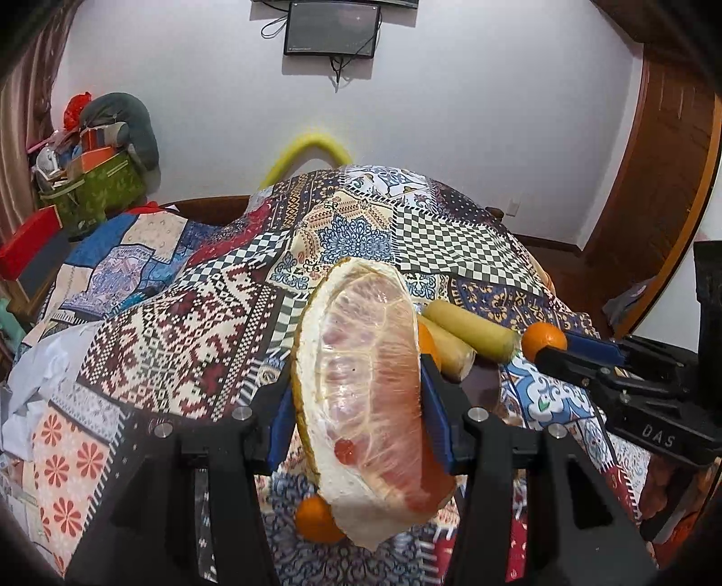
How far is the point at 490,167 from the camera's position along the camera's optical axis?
1373 millimetres

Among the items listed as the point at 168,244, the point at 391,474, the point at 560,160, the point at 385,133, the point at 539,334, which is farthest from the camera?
the point at 560,160

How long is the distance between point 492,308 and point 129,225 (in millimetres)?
988

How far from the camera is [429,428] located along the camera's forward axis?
8.6cm

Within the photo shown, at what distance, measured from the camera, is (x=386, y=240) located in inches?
18.00

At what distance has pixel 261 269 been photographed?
13.27 inches

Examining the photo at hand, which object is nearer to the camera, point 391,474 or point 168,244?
point 391,474

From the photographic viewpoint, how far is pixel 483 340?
248 millimetres

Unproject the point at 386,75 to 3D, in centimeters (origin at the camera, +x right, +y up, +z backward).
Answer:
(11.8, 100.8, -100.7)

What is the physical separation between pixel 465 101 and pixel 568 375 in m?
1.472

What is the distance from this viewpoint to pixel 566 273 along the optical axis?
1.608m

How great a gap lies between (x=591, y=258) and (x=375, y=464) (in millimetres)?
2438

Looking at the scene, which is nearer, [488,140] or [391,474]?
[391,474]

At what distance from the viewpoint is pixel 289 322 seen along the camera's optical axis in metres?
0.298

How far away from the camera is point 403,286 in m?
0.121

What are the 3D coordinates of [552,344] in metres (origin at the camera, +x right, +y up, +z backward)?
(0.119, -0.033, -0.141)

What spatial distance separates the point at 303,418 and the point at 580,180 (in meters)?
2.238
